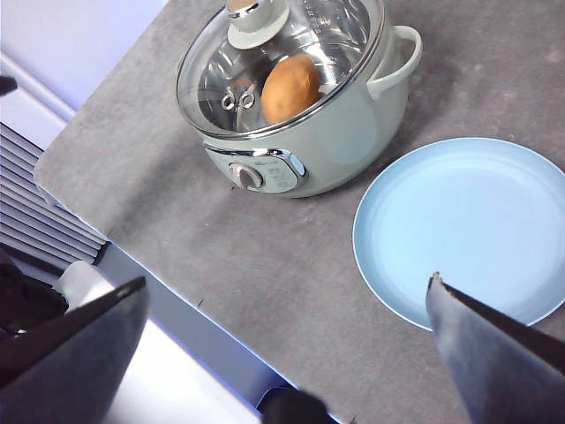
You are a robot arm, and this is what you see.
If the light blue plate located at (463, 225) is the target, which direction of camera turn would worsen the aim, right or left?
Left.
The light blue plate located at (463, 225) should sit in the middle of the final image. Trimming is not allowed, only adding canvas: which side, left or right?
Right.
